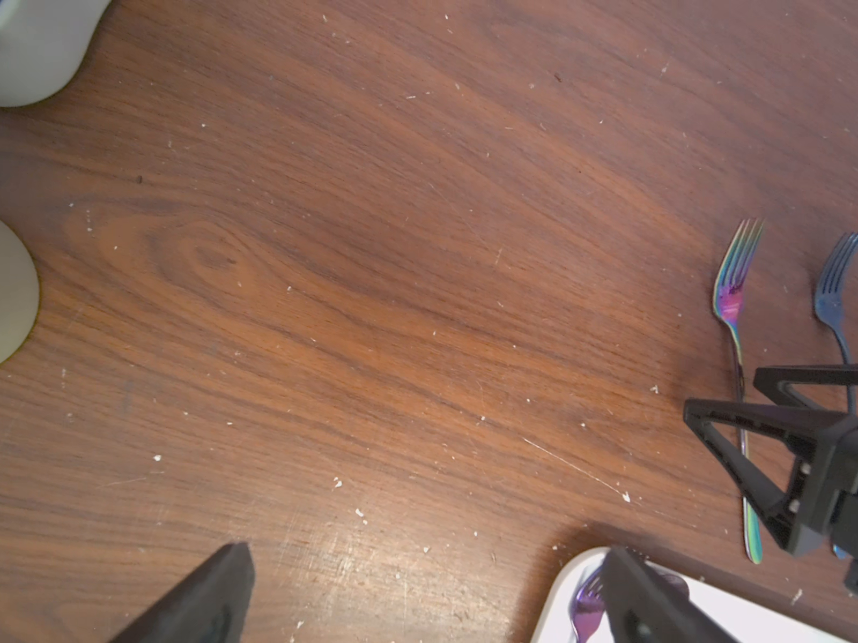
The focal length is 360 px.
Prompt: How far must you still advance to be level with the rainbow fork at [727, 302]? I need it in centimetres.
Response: Approximately 18 cm.

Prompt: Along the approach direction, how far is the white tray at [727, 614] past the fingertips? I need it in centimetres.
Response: Looks like 8 cm.

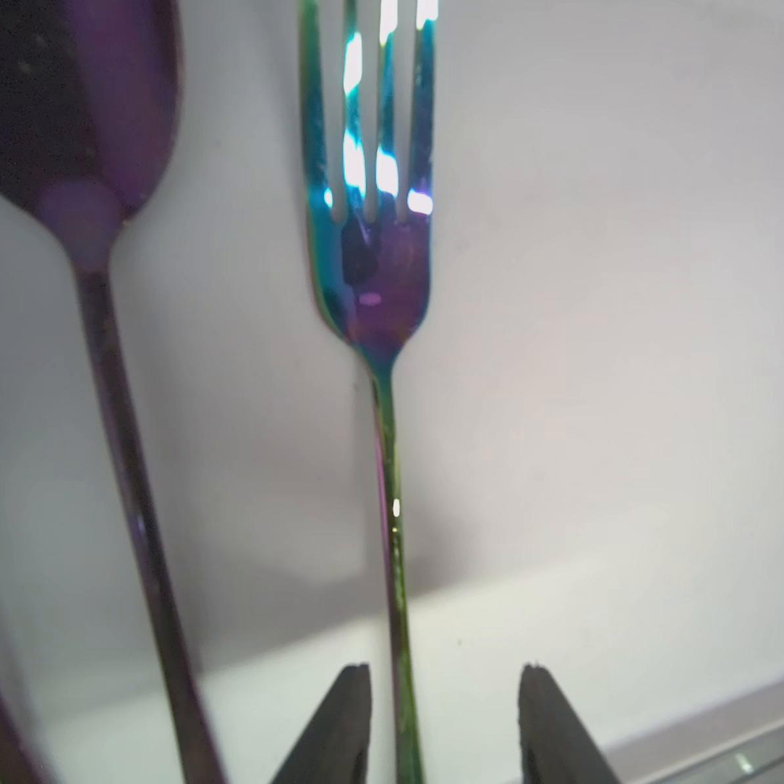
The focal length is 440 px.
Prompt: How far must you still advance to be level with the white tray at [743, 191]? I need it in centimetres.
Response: Approximately 7 cm.

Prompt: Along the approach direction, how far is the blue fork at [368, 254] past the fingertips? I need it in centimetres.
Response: Looks like 3 cm.

